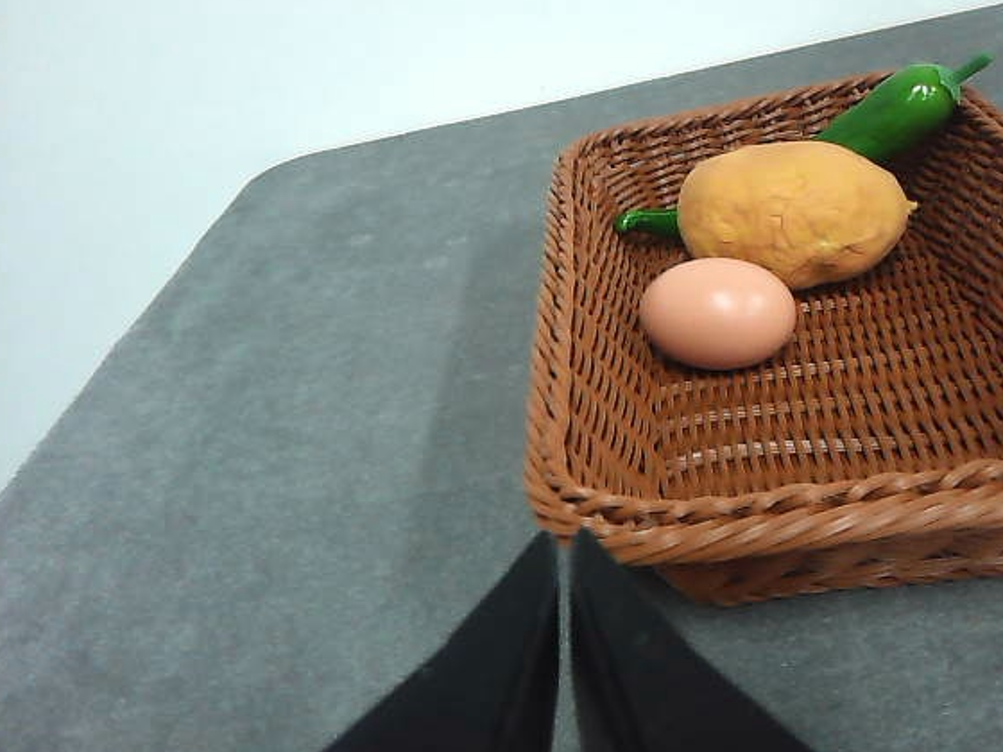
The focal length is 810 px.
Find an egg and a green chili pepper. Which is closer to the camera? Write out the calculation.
Egg: at (717, 312), depth ≈ 30.0 cm
Green chili pepper: at (905, 108), depth ≈ 35.7 cm
Comparison: 30.0 < 35.7
Answer: egg
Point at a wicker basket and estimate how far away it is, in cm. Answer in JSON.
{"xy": [606, 468], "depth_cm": 25.0}
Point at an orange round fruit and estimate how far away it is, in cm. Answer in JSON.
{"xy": [794, 213], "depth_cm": 32.1}
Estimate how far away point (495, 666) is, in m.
0.084
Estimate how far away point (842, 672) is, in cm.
22.1
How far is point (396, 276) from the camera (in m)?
0.481
